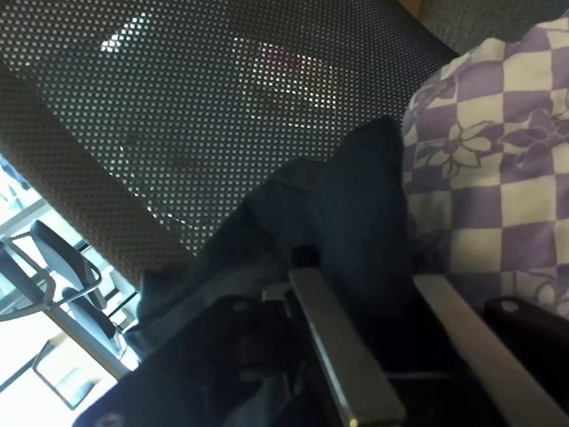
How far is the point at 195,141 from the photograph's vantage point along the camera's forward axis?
24.2cm

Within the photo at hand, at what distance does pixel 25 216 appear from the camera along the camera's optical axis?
2276 mm

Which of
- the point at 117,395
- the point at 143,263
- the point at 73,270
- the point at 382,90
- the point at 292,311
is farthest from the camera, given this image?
the point at 73,270

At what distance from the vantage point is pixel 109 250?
0.210m

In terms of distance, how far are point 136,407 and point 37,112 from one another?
18.2cm

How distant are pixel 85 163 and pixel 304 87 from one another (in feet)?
0.463

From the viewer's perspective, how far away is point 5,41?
20.4 cm

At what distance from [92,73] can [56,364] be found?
316.9 cm

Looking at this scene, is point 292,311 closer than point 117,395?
No

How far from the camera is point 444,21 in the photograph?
127.0cm

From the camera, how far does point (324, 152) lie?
26.9 centimetres

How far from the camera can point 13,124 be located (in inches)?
8.00

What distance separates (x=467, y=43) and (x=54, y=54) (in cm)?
128.3

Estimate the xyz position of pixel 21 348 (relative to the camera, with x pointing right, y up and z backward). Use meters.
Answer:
(-2.125, -1.088, -3.414)

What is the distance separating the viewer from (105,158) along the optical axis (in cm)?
22.0

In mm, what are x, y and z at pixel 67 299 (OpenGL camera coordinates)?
(-1123, -446, -2197)

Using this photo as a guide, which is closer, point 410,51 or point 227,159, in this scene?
point 227,159

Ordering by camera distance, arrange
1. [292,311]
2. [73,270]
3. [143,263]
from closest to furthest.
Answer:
[292,311] → [143,263] → [73,270]

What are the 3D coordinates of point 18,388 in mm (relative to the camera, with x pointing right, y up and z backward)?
(-2035, -1342, -3237)

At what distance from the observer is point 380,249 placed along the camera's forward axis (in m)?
0.121

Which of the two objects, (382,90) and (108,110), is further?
(382,90)

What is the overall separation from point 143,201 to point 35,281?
2294mm
